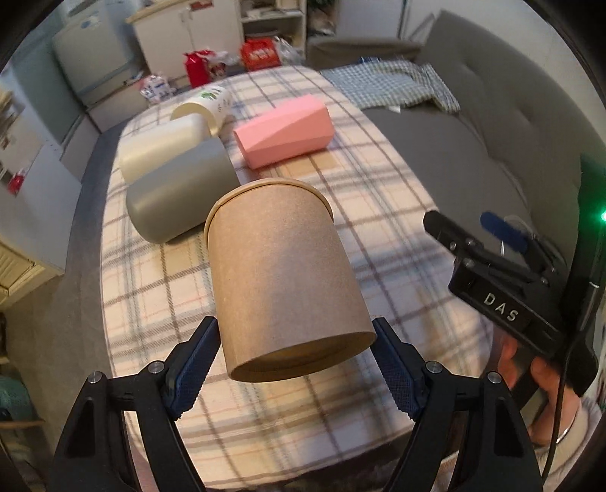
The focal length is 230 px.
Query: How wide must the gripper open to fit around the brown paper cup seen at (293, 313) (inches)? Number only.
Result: 2.6
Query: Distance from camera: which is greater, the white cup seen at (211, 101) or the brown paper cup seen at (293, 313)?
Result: white cup
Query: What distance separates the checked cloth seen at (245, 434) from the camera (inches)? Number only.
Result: 6.0
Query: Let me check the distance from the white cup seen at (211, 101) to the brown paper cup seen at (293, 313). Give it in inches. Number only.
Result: 10.7
